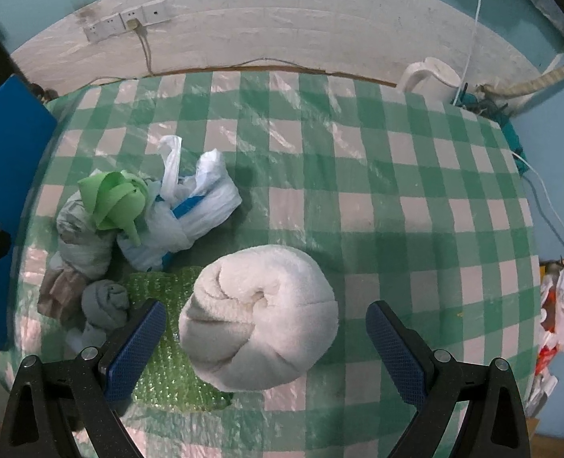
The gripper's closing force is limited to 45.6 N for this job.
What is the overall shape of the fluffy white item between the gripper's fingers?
Roughly round, like a bundled ball

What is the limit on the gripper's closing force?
45.6 N

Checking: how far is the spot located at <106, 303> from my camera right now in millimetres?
129 millimeters

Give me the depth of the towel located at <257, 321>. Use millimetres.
116 millimeters

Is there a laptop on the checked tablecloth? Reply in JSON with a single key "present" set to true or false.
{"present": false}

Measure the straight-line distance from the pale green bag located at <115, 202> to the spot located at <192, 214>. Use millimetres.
53 millimeters

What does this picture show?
A two-fingered gripper is poised over a bundled, fluffy white cloth on a green and white checked tablecloth, with a dark green cloth and crumpled plastic bags to its left.

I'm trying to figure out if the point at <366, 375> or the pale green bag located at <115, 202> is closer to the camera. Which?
The pale green bag located at <115, 202>

